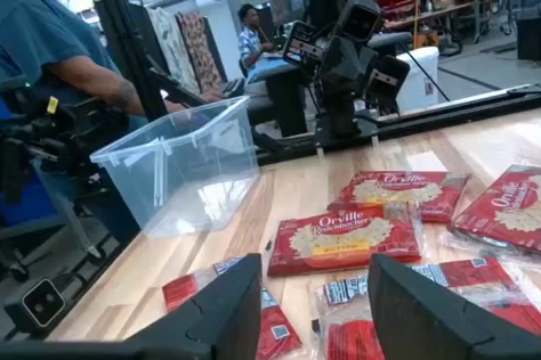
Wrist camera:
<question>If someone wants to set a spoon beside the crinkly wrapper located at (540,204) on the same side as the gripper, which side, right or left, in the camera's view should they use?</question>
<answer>left</answer>
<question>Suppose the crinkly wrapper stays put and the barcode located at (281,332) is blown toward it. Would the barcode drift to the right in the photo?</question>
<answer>yes</answer>
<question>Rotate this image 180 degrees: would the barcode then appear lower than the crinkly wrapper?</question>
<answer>no</answer>
